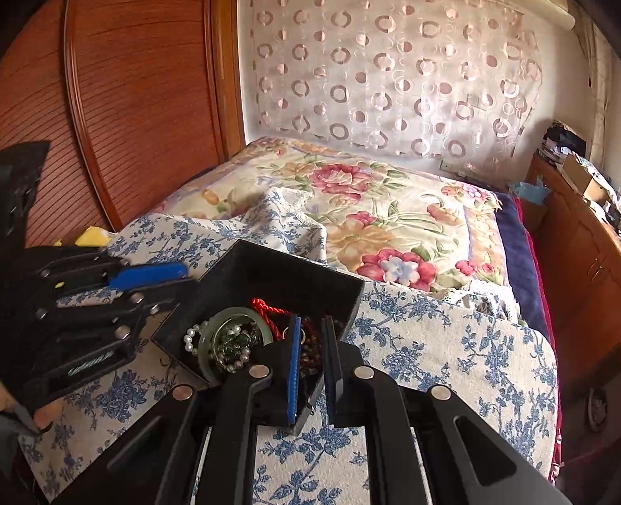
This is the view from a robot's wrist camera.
1. What's the distance to point <390, 170> from the camera position, in millimetres? Format: JSON
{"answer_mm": 1106}
2. From the camera's point of view, which is nearer: point <301, 248> or point <279, 98>? Format: JSON
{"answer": "point <301, 248>"}
3. I want to know how far point <384, 56> is from the camera. Give it in millimetres. Format: JSON
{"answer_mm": 1289}
